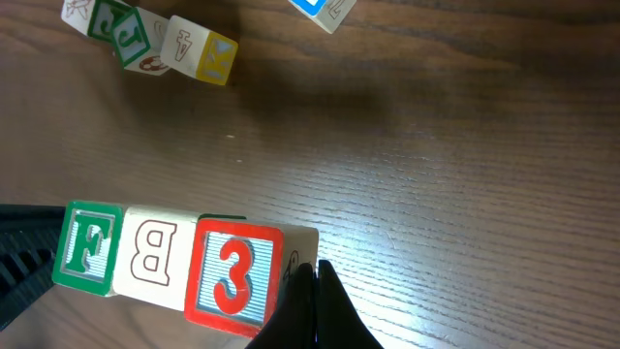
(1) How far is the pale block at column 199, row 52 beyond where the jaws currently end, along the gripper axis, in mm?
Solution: 121 mm.
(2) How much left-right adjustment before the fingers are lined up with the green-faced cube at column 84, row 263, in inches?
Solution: Left 3.0 in.
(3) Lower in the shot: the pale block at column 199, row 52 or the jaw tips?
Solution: The jaw tips.
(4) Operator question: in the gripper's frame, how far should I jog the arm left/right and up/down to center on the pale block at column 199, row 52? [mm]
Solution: Left 63 mm, then up 59 mm.
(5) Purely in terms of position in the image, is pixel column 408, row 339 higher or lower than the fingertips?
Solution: Lower.
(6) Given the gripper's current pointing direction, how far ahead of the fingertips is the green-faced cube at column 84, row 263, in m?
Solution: 0.013 m.
